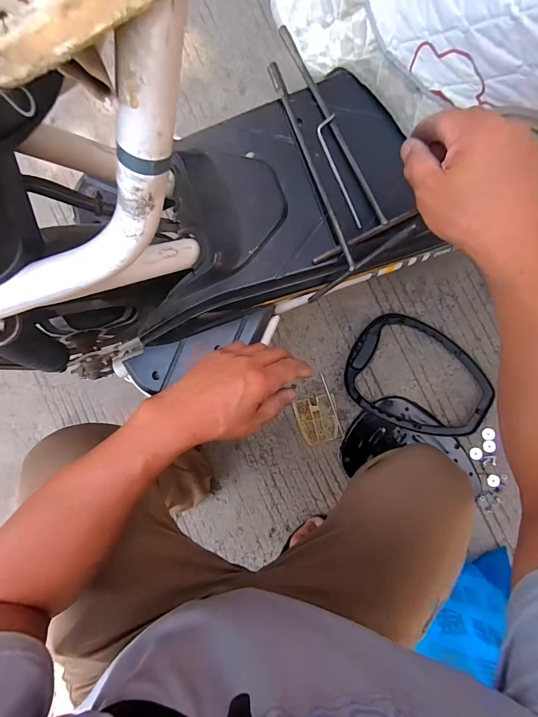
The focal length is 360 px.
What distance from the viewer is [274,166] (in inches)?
18.28

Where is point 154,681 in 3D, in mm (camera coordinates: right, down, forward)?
(-88, 246, 274)

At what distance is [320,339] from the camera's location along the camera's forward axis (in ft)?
2.692

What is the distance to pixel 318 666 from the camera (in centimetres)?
27.6

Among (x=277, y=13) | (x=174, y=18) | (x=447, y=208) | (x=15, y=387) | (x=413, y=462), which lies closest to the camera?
(x=174, y=18)

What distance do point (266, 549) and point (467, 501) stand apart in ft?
1.613

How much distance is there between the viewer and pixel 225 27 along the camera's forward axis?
2.676 ft

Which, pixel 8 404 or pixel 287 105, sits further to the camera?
pixel 8 404

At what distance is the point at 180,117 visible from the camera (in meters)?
0.821

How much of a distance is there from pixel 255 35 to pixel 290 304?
27.28 inches

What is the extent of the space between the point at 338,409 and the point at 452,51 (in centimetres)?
62.3

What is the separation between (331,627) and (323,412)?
19.73 inches

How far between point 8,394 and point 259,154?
0.861m

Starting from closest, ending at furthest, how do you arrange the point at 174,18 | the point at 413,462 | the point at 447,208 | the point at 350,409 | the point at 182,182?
the point at 174,18 < the point at 447,208 < the point at 182,182 < the point at 413,462 < the point at 350,409

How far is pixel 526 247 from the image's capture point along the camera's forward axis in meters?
0.264

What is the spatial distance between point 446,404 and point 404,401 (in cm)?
8.6

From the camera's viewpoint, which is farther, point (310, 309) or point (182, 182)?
point (310, 309)

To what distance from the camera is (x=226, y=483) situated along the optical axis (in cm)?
84.5

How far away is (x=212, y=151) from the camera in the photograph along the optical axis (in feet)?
1.482

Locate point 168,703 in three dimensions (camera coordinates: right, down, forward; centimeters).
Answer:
(-7.0, 24.1, 25.0)

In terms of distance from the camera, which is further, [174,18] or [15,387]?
[15,387]

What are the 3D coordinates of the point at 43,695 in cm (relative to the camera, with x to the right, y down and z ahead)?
(-16.3, 24.3, 25.9)

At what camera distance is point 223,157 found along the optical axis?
45.1 cm
